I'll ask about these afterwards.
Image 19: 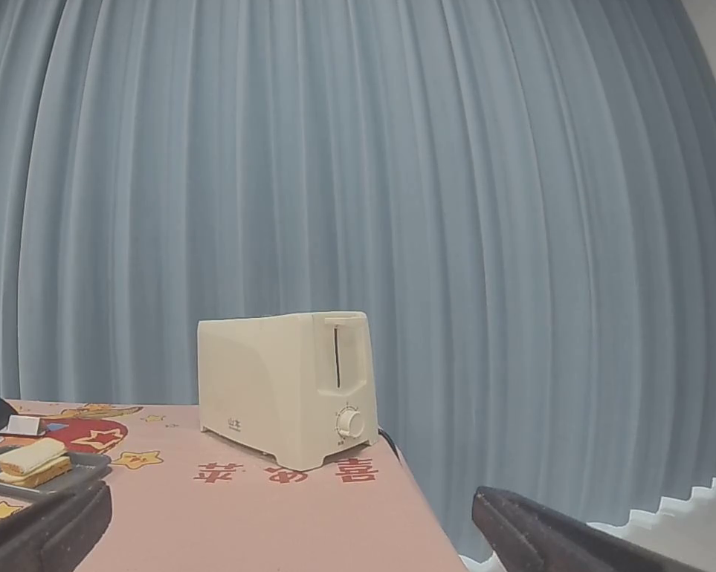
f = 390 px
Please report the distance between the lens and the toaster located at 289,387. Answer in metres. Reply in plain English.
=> Roughly 0.4m from the viewpoint.
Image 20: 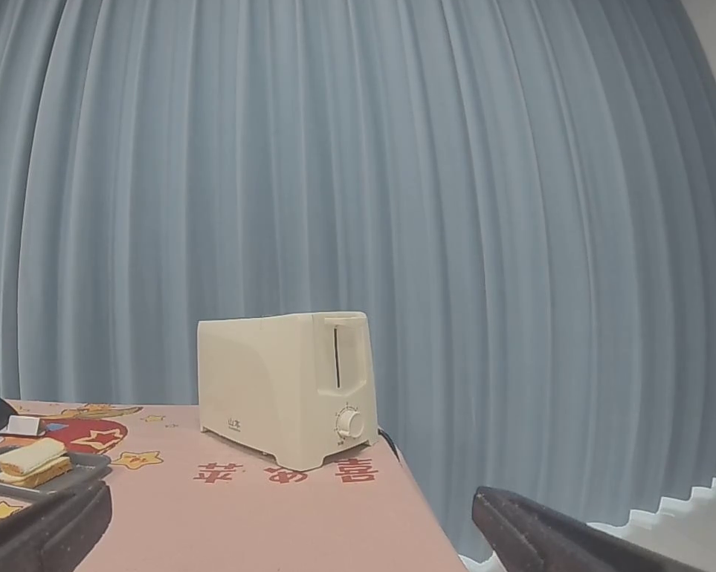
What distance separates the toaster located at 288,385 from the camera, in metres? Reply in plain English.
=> 0.4m or so.
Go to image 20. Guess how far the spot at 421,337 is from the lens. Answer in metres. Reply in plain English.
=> That's 1.2m.
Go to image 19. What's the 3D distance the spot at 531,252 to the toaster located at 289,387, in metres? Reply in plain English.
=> About 1.2m, straight-line.
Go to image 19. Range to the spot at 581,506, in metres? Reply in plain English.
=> Roughly 1.3m from the viewpoint.
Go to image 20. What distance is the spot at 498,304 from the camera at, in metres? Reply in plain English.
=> 1.3m or so.
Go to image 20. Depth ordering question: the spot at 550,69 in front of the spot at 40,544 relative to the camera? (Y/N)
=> N
